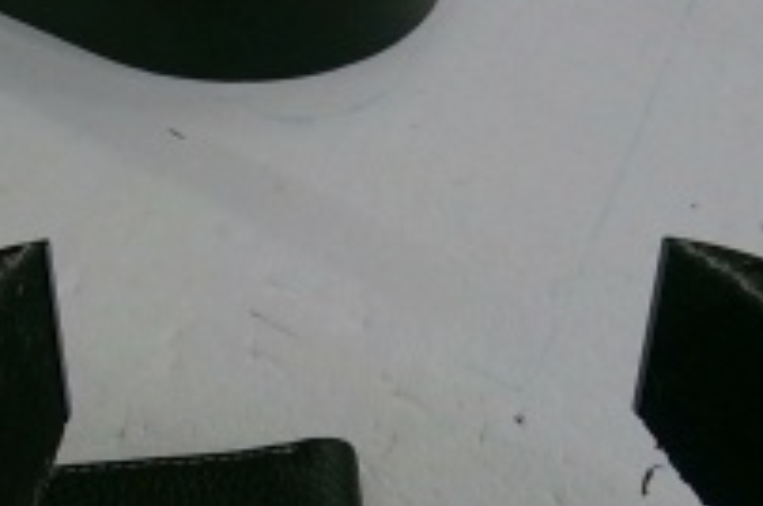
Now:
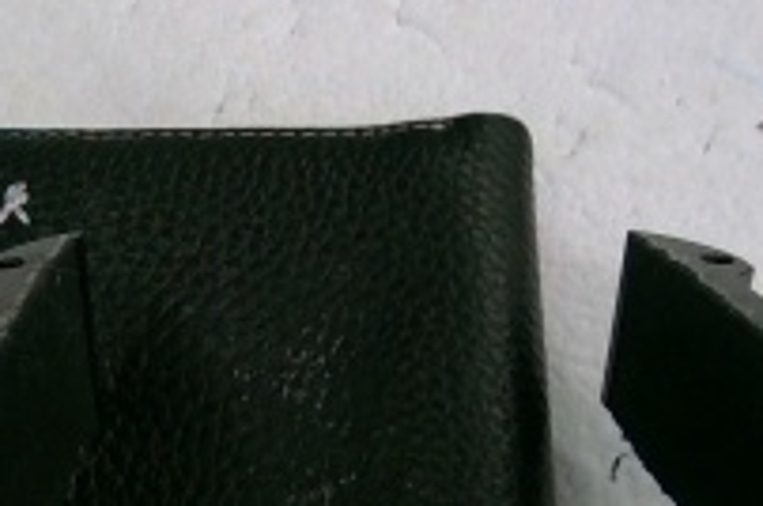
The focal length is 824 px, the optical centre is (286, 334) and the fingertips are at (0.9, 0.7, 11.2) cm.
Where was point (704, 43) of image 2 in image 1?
[472, 358]
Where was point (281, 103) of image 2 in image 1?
[169, 428]
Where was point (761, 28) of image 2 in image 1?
[509, 345]
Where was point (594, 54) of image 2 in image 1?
[397, 372]
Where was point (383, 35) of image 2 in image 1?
[242, 367]
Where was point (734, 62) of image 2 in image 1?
[493, 371]
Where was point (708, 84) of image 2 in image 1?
[477, 390]
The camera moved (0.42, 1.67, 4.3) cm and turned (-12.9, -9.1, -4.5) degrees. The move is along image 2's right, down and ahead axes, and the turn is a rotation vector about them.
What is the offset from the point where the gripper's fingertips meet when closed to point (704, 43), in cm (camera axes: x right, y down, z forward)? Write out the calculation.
In image 1: (472, 358)
Lens distortion: small
Corrected for the turn = (472, 358) rotated by (12.9, 9.1, 4.5) degrees = (626, 188)
Parallax in y = 188 − 43 = 145 px
Pixels from centre = 188 − 334 = -146 px
Depth = (focal length × move down − pixels from centre × move ahead) / parallax = (824 × 1.67 − (-146) × 4.3) / 145 = (1376.08 − (-627.8)) / 145 = 2003.88 / 145 = 13.8 cm
Right of the camera = (x − centre x) × depth / focal length = (704 − 286) × 13.8 / 824 = 7.0 cm
Down from the camera = (y − centre y) × depth / focal length = (43 − 334) × 13.8 / 824 = -4.9 cm
From the fingertips = (right, down, depth) − fingertips = (7.0, -4.9, 13.8) − (0.9, 0.7, 11.2) = (6.1, -5.6, 2.6) cm
Between the fingers? no
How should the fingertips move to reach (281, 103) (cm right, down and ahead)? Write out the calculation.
In image 1: (169, 428)
Lens distortion: small
Corrected for the turn = (169, 428) rotated by (12.9, 9.1, 4.5) degrees = (301, 237)
Parallax in y = 237 − 103 = 134 px
Pixels from centre = 237 − 334 = -97 px
Depth = (focal length × move down − pixels from centre × move ahead) / parallax = (824 × 1.67 − (-97) × 4.3) / 134 = (1376.08 − (-417.1)) / 134 = 1793.18 / 134 = 13.4 cm
Right of the camera = (x − centre x) × depth / focal length = (281 − 286) × 13.4 / 824 = -0.1 cm
Down from the camera = (y − centre y) × depth / focal length = (103 − 334) × 13.4 / 824 = -3.8 cm
From the fingertips = (right, down, depth) − fingertips = (-0.1, -3.8, 13.4) − (0.9, 0.7, 11.2) = (-1.0, -4.5, 2.2) cm
Between the fingers? no
